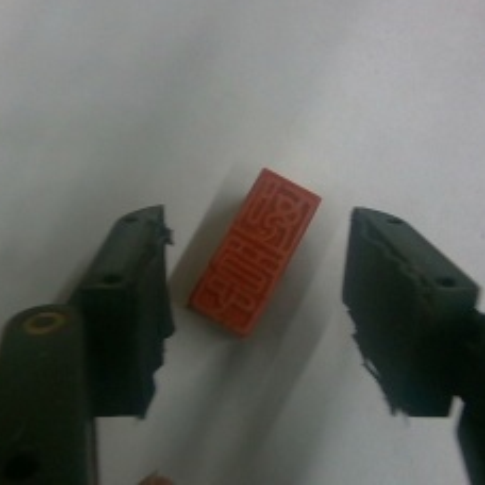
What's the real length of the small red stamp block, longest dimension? ~1.4 inches
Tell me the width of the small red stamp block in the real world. ~0.6 inches
